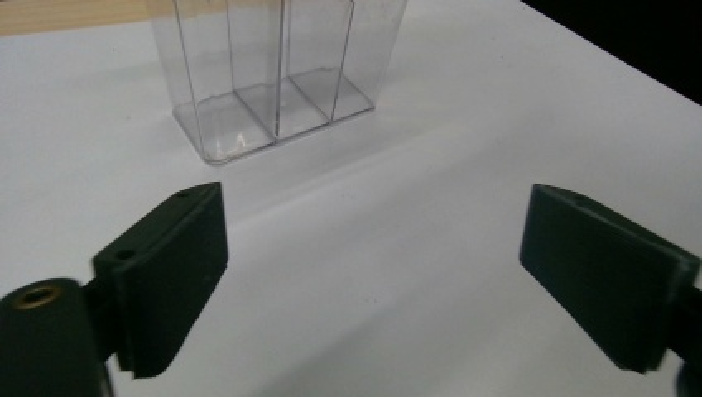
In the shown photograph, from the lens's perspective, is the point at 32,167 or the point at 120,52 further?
the point at 120,52

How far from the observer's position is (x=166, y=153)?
7.97 inches

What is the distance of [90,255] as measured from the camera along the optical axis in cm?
15.9

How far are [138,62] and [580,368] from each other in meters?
0.321

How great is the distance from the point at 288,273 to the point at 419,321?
6.6cm

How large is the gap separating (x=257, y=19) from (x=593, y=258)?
0.150 m

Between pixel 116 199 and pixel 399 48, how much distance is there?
10.11 inches

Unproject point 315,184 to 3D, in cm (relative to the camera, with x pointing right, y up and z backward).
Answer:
(-2.1, 0.8, -20.8)

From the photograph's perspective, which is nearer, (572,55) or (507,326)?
(507,326)

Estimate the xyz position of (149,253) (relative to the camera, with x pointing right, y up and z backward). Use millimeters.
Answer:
(-37, -10, -66)

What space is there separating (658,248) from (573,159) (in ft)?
0.772

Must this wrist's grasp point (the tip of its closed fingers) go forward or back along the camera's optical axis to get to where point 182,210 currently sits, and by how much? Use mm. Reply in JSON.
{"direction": "back", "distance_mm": 31}

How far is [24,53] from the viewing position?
0.767 ft

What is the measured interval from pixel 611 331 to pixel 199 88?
0.558 ft

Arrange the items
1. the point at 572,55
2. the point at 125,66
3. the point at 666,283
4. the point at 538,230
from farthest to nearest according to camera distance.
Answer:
the point at 572,55, the point at 125,66, the point at 538,230, the point at 666,283

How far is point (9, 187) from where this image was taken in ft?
0.563

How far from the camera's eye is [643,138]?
30.7cm

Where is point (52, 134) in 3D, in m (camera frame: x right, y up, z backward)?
(-0.165, 0.035, -0.197)

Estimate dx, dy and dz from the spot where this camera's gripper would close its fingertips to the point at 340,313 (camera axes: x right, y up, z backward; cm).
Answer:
(-1.5, -4.5, -5.0)

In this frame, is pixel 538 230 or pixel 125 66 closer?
pixel 538 230

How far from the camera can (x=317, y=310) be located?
0.163m

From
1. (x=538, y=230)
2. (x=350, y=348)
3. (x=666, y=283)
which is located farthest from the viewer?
(x=350, y=348)

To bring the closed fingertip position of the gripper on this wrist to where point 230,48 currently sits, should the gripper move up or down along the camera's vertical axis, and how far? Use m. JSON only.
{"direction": "up", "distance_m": 0.073}

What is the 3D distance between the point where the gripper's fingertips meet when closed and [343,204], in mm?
90

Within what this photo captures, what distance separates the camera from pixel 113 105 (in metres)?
0.219

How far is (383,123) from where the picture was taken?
255mm

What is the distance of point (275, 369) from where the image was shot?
14.4cm
